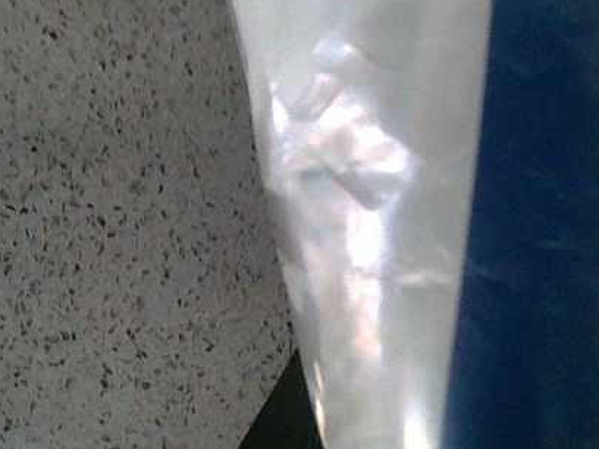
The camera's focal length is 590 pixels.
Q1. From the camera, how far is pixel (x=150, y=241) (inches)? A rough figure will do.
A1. 6 inches.

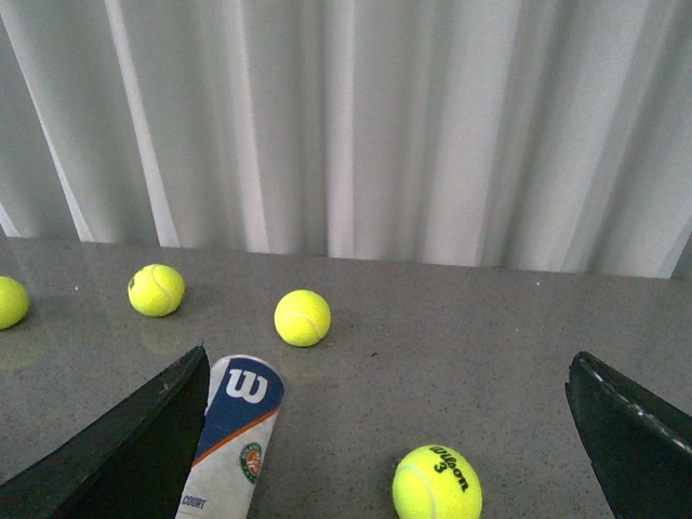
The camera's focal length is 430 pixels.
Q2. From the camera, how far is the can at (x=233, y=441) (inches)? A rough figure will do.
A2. 13 inches.

